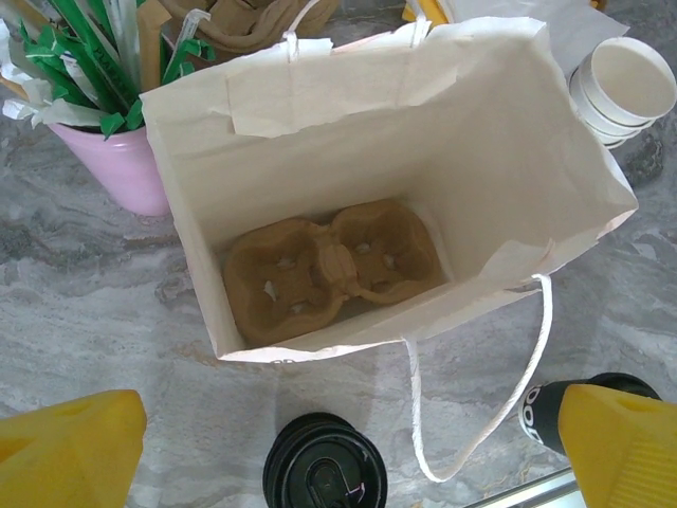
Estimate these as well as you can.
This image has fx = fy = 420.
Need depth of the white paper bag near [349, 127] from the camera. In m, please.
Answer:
0.26 m
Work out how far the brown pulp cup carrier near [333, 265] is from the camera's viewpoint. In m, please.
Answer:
0.38 m
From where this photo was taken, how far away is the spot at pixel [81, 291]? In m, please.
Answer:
0.40 m
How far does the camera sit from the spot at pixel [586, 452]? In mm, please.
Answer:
83 mm
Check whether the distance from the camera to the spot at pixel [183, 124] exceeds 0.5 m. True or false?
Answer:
false
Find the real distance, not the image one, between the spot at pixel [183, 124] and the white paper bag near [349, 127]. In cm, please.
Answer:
10 cm
